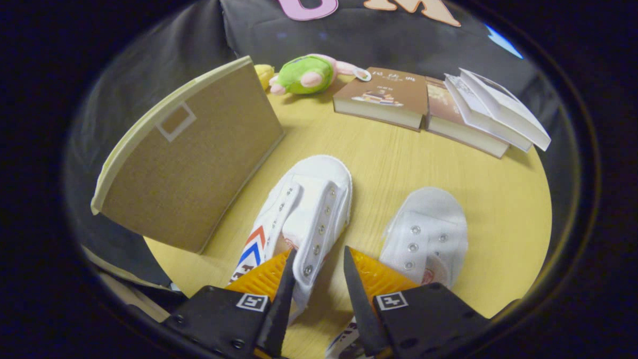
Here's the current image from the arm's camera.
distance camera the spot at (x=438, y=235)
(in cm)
It's roughly 11.9 cm from the lens.
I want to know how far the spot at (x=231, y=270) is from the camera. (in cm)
Somewhere near 17.8 cm.
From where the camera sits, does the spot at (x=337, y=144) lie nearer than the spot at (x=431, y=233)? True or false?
false
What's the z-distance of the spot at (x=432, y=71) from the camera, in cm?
Depth: 41.6 cm.
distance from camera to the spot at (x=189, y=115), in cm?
Somewhere near 13.6 cm.
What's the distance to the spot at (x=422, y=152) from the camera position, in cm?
Looks like 22.4 cm.
